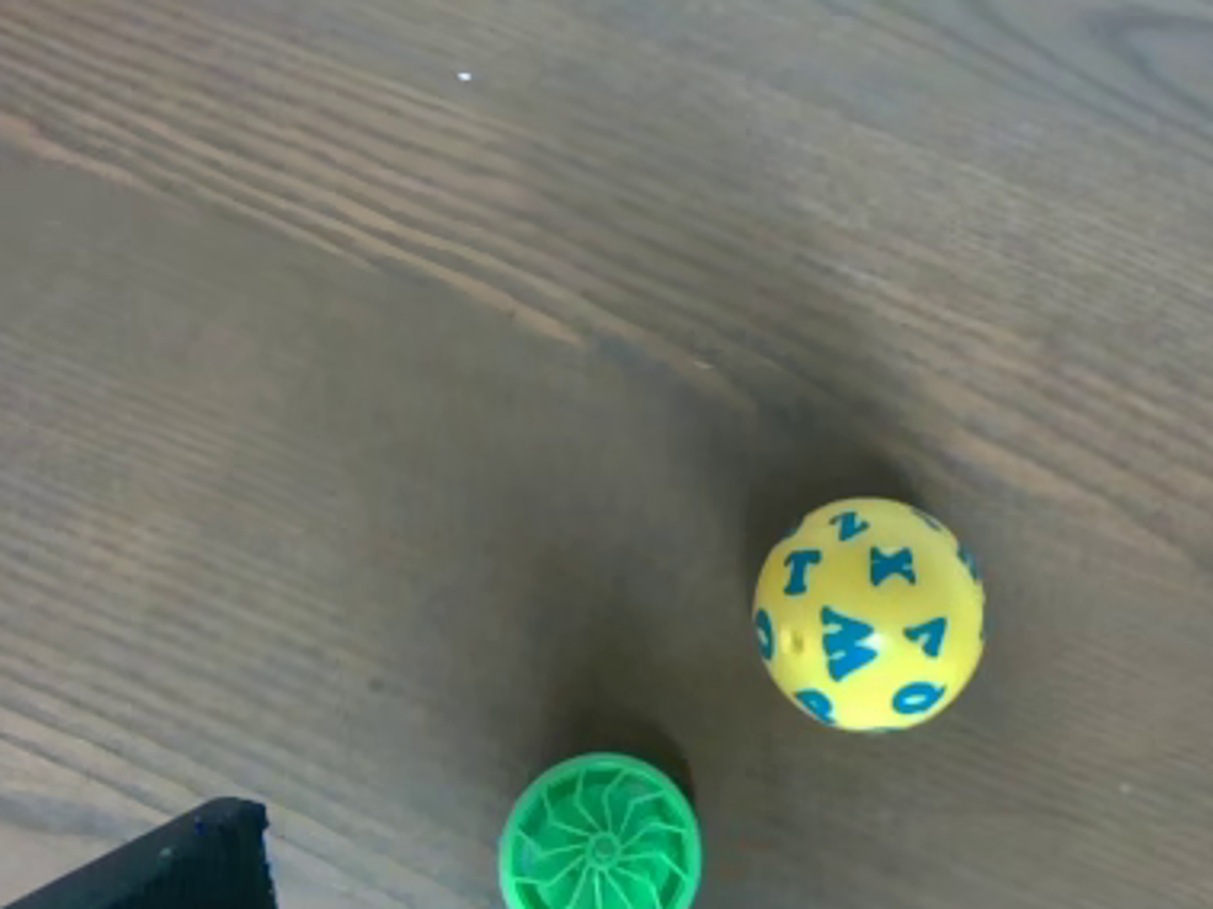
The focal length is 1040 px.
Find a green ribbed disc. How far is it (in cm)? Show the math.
Location: (600, 856)
Edges: (500, 859), (699, 859)
Size in pixels = 699 - 500 = 199 px
Physical size ≈ 5.0 cm
Distance from the camera = focal length * physical size / size in pixels = 1040 * 5.0 / 199 = 26.1 cm
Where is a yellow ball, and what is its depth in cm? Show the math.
Location: (868, 600)
Edges: (756, 614), (984, 614)
Size in pixels = 984 - 756 = 228 px
Physical size ≈ 6.0 cm
Distance from the camera = focal length * physical size / size in pixels = 1040 * 6.0 / 228 = 27.4 cm
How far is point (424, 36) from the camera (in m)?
0.40
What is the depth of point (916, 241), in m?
0.40
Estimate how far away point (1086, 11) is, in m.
0.47
